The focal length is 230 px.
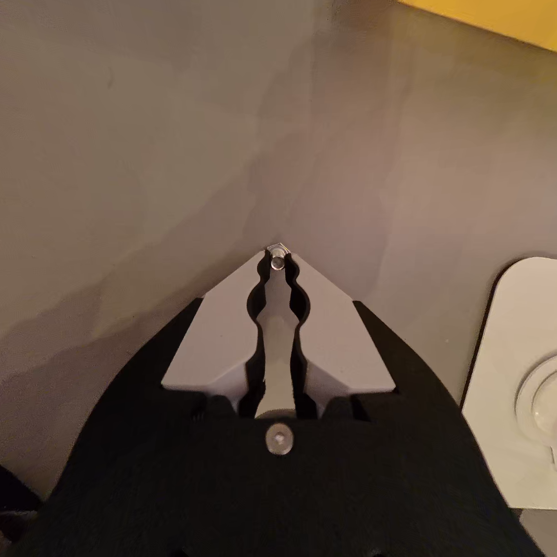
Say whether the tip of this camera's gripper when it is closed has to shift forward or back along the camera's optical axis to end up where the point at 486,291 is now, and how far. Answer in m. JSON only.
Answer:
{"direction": "forward", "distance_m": 0.034}

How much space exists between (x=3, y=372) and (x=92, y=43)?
23.1 cm

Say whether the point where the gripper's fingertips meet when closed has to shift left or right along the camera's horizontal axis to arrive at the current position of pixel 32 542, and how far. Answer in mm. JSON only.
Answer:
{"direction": "left", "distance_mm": 42}

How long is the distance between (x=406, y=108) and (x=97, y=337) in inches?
10.77

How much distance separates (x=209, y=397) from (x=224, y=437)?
15 mm

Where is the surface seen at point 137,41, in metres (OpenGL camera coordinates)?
(-0.088, 0.148, -0.146)

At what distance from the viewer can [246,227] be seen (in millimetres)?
167

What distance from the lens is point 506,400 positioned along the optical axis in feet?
0.65

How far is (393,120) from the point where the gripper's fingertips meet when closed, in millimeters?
125

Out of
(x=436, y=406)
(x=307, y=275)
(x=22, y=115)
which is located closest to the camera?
(x=436, y=406)

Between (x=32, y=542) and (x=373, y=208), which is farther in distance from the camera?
(x=373, y=208)

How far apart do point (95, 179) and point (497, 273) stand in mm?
303

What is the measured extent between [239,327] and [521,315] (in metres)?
0.23

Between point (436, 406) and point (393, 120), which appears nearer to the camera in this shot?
point (436, 406)

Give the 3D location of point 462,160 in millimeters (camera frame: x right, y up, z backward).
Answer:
(134, 86, -170)

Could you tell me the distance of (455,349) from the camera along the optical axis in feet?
0.63

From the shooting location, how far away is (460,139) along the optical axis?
16.8 cm

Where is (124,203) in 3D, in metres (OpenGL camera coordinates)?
(-0.105, 0.051, -0.159)

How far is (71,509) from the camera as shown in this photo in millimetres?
43

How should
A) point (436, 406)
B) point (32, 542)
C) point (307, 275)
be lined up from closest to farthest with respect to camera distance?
point (32, 542) → point (436, 406) → point (307, 275)

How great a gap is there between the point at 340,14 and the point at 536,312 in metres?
0.26

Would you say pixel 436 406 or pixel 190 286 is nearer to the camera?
pixel 436 406

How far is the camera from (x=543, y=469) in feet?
0.70

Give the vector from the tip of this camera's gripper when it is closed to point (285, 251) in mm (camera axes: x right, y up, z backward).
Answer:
(4, 4, -11)

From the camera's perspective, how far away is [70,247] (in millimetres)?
161

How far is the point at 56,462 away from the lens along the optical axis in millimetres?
183

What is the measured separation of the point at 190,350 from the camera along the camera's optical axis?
74mm
